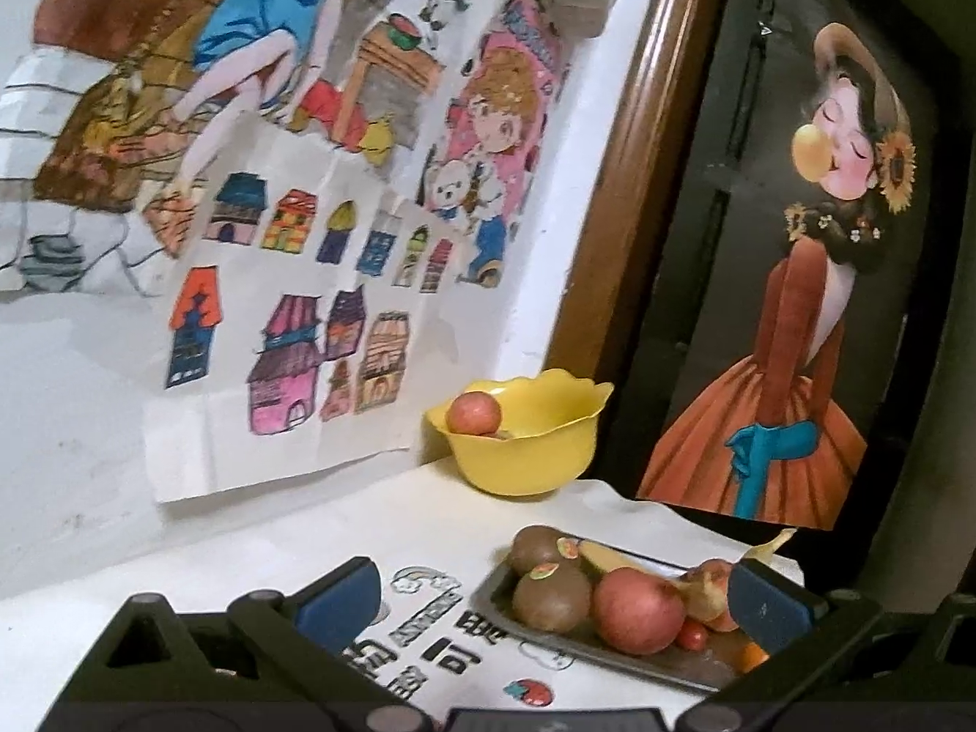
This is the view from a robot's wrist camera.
**Toward which side of the frame must the yellow bowl at pixel column 539, row 442 be moved to get to the metal tray at pixel column 697, row 678? Select left or right.
(1) left
(2) right**
2

**Picture-wise, does getting the yellow bowl at pixel column 539, row 442 to the small brown-green round fruit at pixel column 551, row 599 require moving it down or up?
(1) up
(2) down**
2

**With the metal tray at pixel column 697, row 678 as the fixed target, is the yellow bowl at pixel column 539, row 442 moved down or up in the image?
(1) down
(2) up**
1

**Camera-relative depth: does the yellow bowl at pixel column 539, row 442 move closer or farther to get to the metal tray at pixel column 697, row 678?
(1) closer
(2) farther**
1

**Does the small brown-green round fruit at pixel column 551, row 599 measure less than 3.1cm in width?
(1) No
(2) Yes**
1

